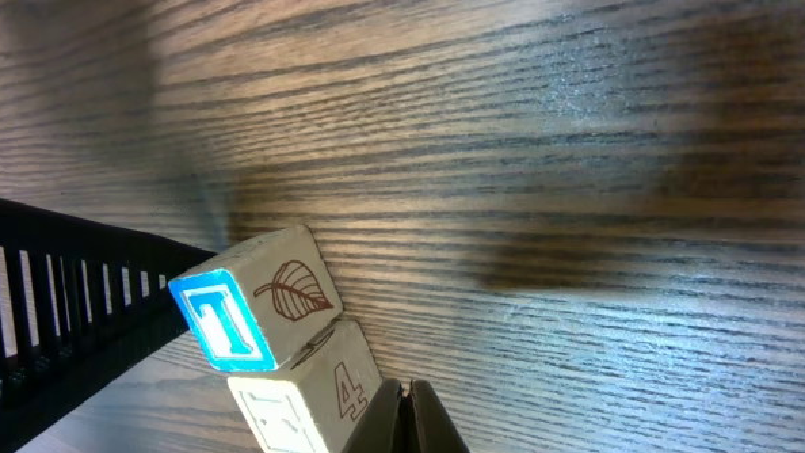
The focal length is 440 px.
1. Which way is the block seen at [259, 300] from the gripper, left or right?
I'd say left.
2. Report the distance the block seen at [259, 300] lies ahead of the fingertips along the gripper's heading.
0.9 inches ahead.
